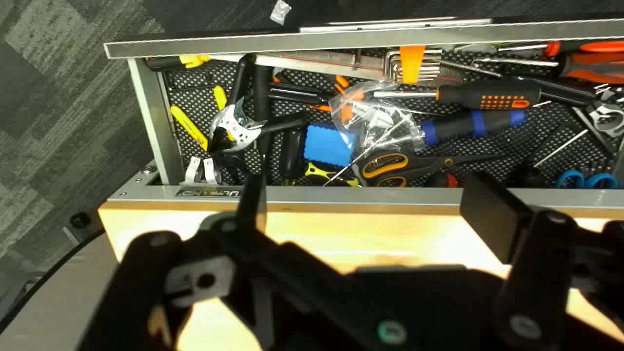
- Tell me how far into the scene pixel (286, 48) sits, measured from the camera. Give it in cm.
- The range from the camera to pixel (286, 48) is 38.9 cm.
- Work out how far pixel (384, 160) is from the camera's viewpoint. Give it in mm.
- Along the camera's viewing axis, pixel (384, 160) is 479 mm out.
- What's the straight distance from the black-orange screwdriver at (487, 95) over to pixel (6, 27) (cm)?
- distance from the black-orange screwdriver at (487, 95) to pixel (6, 27) is roughly 162.0 cm
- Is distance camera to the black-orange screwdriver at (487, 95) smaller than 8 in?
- No.
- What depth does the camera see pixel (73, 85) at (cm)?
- From the viewpoint of this photo, pixel (73, 85) is 135.1 cm away.
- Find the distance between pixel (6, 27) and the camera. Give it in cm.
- In this image, the depth of pixel (6, 27) is roughly 127.2 cm.
